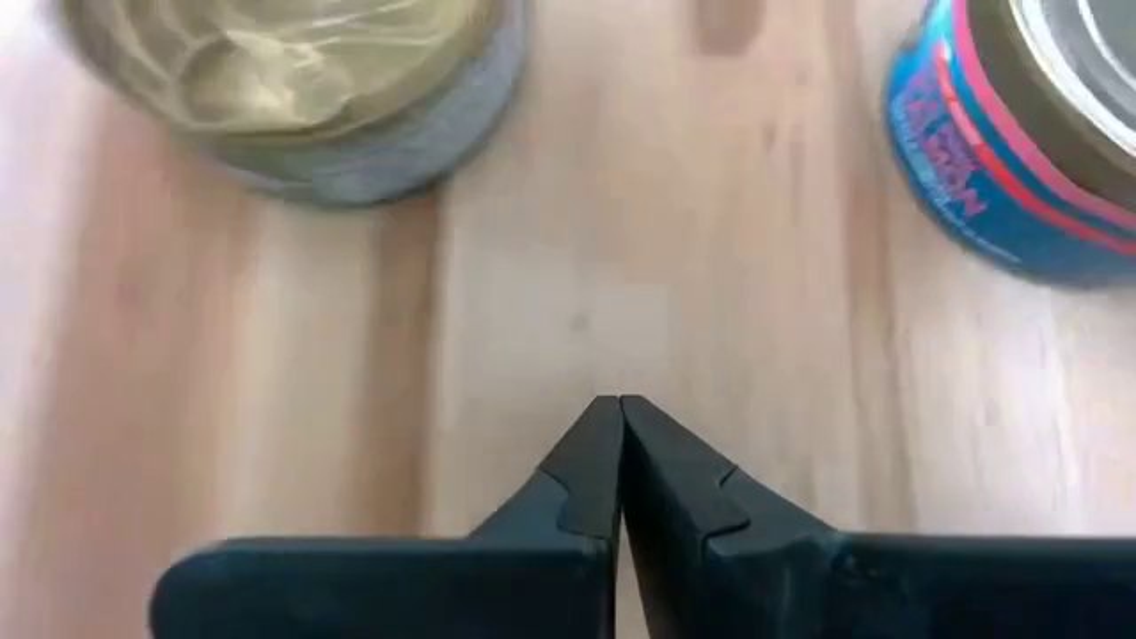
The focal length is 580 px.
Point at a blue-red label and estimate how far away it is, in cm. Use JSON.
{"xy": [1016, 210], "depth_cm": 10.4}
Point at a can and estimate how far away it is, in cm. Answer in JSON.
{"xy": [1012, 82], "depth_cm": 9.1}
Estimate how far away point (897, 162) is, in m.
0.13
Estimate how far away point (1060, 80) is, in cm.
8.7
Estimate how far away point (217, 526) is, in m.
0.12
